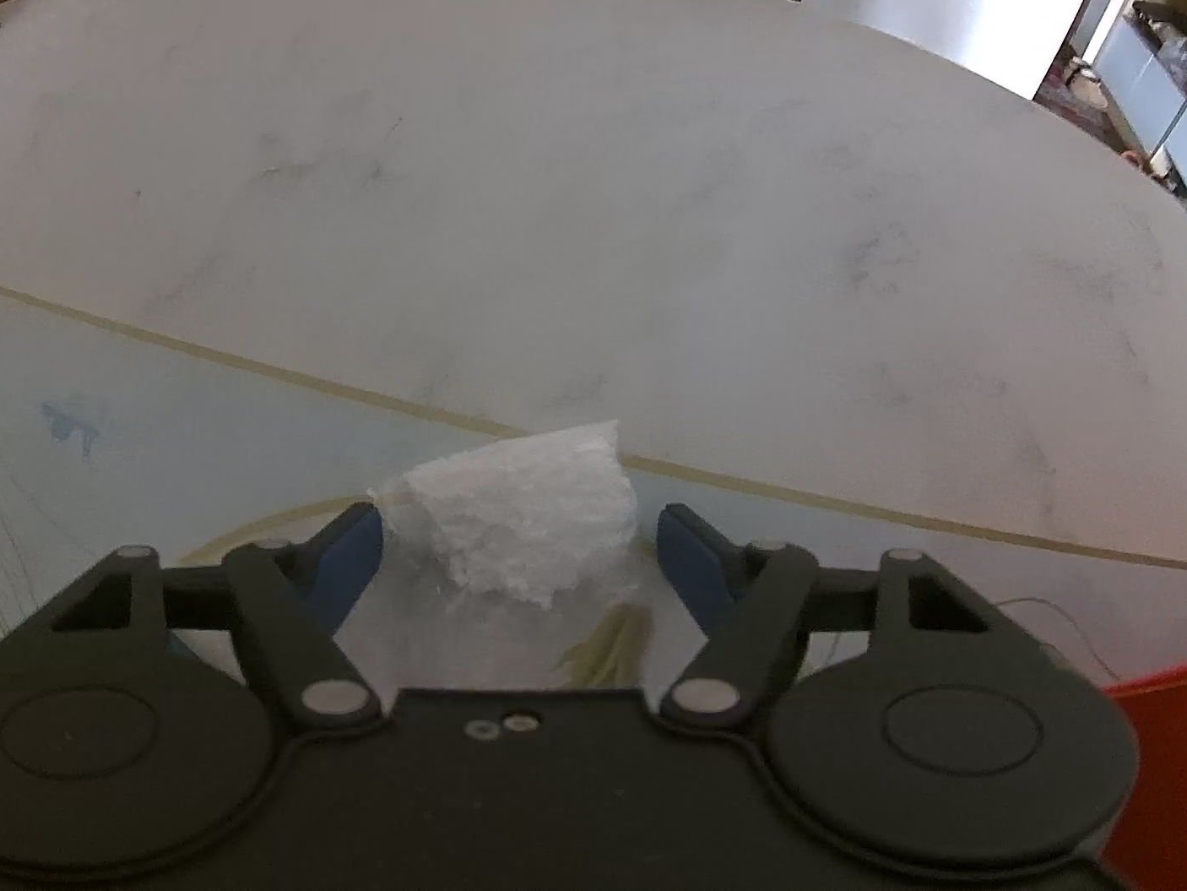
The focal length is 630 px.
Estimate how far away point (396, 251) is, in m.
0.215
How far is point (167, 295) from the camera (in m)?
0.209
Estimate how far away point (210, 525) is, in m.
0.168
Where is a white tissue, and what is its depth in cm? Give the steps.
Pixel: (524, 518)
Edge pixels: (490, 445), (529, 601)
Apparent span = √((529 - 490)² + (601 - 445)²) = 161 px
Real span ≈ 3.9 cm
Distance = focal length · real span / apparent span = 630 · 3.9 / 161 = 15.3 cm
